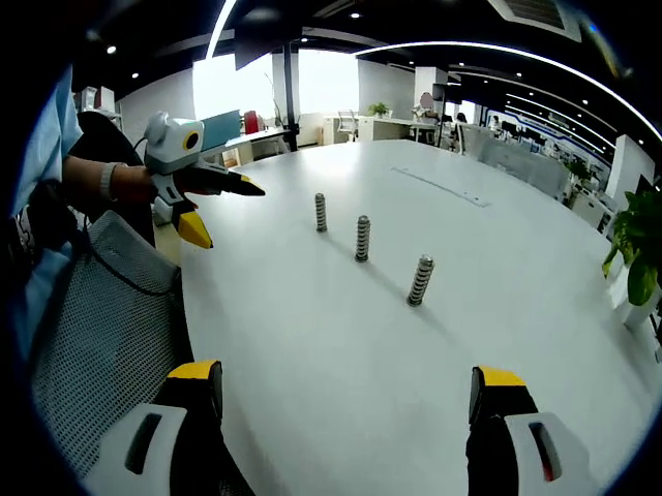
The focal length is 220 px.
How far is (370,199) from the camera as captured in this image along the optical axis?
415 mm

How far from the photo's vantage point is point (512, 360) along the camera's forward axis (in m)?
0.153

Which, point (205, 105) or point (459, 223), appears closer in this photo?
point (459, 223)

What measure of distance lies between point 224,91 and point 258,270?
4439 mm

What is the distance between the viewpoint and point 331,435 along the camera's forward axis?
0.123 meters

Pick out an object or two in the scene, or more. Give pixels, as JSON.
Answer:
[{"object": "mesh chair", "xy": [103, 331]}]

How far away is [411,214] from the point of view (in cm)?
36.9

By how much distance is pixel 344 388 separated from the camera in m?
0.154

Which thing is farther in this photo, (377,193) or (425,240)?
(377,193)

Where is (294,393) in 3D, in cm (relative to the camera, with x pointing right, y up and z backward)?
(-3.6, -10.4, -15.0)

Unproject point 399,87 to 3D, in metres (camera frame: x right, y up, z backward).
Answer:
(1.452, 4.239, -3.917)

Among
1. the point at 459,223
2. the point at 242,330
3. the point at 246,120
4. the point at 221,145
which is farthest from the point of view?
the point at 246,120

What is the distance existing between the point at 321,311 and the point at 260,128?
2755mm

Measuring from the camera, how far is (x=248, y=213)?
1.268 ft

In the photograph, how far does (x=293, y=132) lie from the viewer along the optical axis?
0.951 meters

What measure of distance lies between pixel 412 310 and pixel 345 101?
5.116 m

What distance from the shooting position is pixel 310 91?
3498 millimetres

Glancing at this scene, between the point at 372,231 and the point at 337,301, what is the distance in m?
0.141
